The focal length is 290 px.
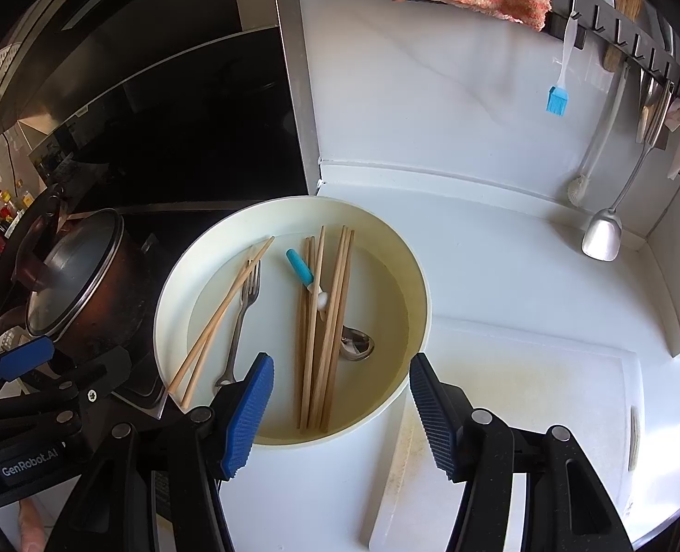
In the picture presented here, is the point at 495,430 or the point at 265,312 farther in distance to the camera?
the point at 265,312

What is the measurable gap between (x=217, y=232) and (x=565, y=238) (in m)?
0.57

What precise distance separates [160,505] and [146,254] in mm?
356

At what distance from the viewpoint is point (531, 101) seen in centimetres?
28.8

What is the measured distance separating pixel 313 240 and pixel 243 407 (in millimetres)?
309

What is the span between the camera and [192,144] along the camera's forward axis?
1.249 feet

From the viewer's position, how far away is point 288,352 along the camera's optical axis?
289 millimetres

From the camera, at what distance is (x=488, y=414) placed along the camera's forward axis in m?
0.07

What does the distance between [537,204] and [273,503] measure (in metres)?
0.59

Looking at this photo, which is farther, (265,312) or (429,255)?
(429,255)

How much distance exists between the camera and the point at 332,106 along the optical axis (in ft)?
1.26

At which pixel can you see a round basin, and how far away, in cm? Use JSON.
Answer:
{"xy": [415, 276], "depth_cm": 28.6}

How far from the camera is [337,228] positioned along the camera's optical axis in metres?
0.36

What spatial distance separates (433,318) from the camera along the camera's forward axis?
31.8 centimetres

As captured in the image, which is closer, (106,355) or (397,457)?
(106,355)

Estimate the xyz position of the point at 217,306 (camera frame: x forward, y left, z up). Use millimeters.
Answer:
(329, 152, -36)

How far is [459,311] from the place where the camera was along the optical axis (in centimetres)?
32.6

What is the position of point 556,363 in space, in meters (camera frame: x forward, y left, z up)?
(0.264, -0.268, -0.103)
